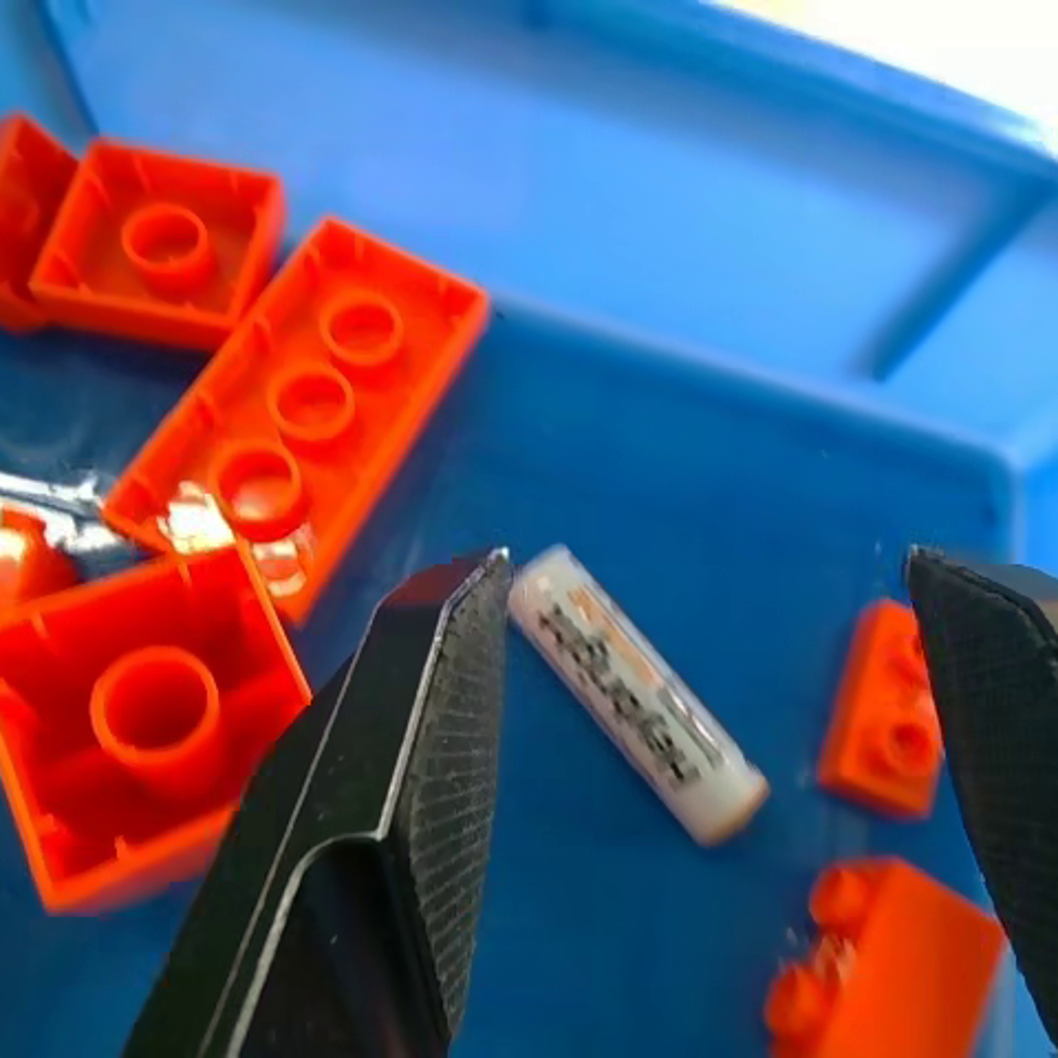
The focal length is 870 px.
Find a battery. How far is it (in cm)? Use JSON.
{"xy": [638, 695], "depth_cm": 12.9}
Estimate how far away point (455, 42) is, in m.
0.112
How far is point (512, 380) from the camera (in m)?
0.148
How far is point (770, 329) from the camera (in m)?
0.147
